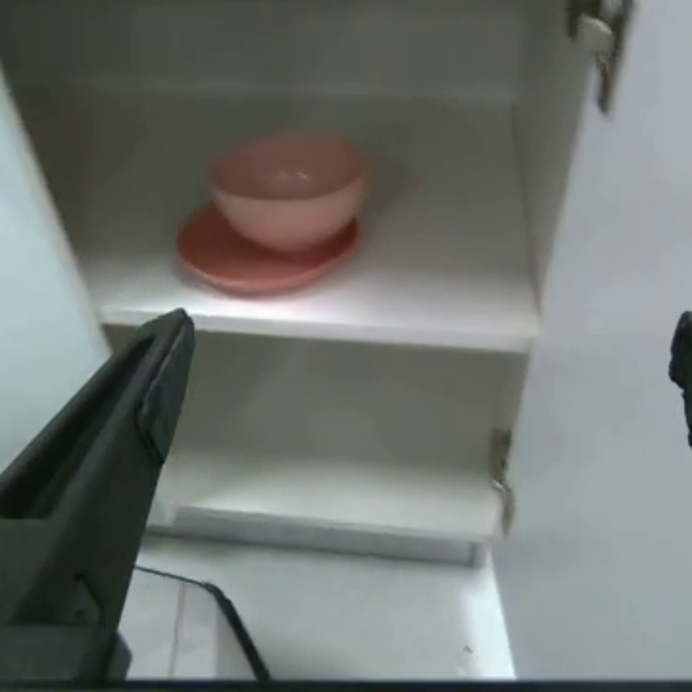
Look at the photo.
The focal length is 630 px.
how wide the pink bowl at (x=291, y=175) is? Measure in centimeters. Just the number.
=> 12.1
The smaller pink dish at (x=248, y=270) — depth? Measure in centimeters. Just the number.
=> 53.0
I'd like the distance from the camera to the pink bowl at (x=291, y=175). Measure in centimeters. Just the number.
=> 60.4
